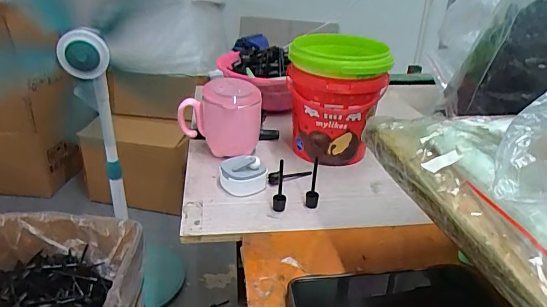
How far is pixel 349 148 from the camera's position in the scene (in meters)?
0.565

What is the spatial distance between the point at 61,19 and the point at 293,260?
2.575 feet

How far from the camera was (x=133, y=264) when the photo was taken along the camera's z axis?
766 millimetres

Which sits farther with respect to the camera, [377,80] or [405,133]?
[377,80]

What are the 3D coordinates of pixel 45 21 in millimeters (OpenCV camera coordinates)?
(-500, -289, 915)

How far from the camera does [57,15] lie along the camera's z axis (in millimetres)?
888

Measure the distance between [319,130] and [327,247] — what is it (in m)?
0.178

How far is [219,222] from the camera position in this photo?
45.8cm

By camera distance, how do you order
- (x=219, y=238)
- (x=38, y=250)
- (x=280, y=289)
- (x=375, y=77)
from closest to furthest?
1. (x=280, y=289)
2. (x=219, y=238)
3. (x=375, y=77)
4. (x=38, y=250)

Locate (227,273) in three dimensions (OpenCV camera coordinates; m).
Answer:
(-0.150, 0.389, 1.358)

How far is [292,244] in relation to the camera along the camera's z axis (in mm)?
426

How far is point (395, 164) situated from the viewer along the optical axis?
0.311m

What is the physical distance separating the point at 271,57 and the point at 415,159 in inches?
18.11

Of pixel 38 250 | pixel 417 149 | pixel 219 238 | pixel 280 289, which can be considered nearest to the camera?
pixel 417 149

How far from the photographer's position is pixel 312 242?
429 millimetres

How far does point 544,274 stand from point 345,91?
1.144ft

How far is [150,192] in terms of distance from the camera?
1.658 meters

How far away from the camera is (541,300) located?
0.182m

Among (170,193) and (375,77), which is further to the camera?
(170,193)

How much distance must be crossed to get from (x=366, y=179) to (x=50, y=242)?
0.717 metres

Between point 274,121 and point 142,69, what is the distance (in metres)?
1.397

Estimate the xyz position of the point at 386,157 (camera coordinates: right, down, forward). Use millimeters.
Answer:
(89, 3, 327)
